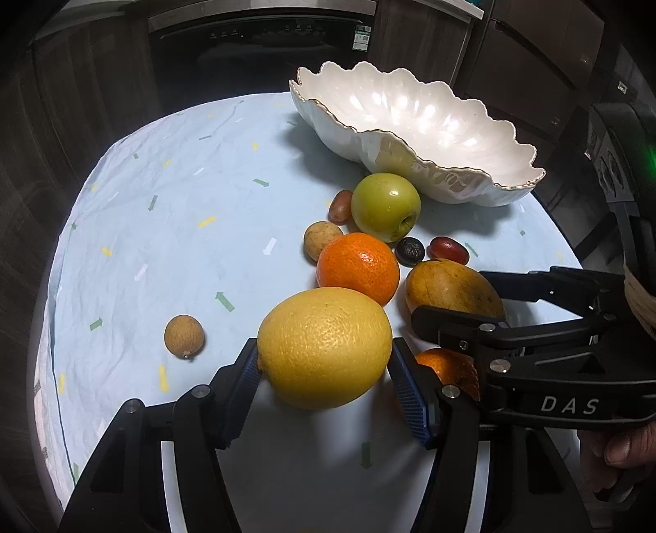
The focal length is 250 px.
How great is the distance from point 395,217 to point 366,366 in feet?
0.322

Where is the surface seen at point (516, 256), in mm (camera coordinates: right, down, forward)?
(182, -21, 188)

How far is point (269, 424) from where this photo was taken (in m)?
0.111

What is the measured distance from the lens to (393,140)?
0.445 feet

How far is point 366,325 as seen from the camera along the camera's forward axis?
96 mm

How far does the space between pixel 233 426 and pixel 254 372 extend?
0.030m

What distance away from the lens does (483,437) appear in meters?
0.056

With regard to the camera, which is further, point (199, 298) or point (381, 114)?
point (381, 114)

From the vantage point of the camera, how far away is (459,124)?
0.910ft

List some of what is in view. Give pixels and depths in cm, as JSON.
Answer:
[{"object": "lemon", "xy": [328, 340], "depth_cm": 8.8}, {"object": "reddish small fruit", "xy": [341, 205], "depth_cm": 17.8}]

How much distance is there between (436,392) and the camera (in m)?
0.071

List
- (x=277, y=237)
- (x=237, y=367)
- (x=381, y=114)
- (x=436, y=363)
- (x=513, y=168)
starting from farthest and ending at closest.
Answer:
(x=381, y=114), (x=513, y=168), (x=277, y=237), (x=436, y=363), (x=237, y=367)

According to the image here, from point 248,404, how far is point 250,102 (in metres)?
0.378

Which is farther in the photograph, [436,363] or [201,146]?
[201,146]

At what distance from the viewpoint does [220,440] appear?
0.188 ft

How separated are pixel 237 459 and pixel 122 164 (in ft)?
1.034

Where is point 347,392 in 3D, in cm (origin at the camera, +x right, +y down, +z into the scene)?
(0.8, 4.4, 8.9)

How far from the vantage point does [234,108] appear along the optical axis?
278 mm
